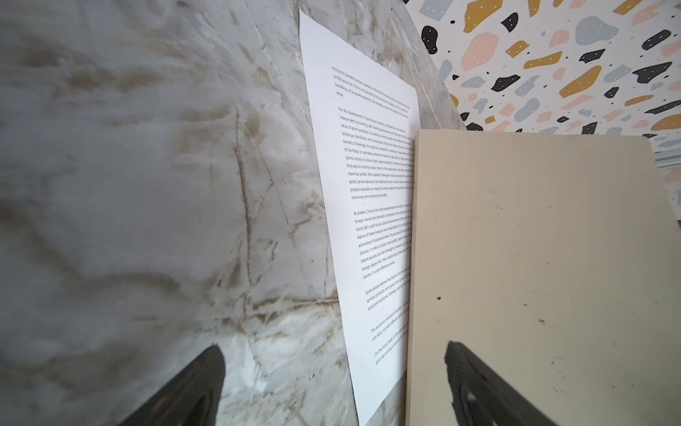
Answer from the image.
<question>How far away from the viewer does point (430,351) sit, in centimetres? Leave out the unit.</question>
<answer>21.7</answer>
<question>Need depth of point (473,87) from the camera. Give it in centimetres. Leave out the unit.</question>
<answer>47.0</answer>
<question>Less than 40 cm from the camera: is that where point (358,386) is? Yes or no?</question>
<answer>Yes.</answer>
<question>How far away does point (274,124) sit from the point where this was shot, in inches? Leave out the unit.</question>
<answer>5.9</answer>
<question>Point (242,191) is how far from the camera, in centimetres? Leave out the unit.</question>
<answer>13.0</answer>
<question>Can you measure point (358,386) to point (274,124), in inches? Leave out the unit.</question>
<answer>7.3</answer>
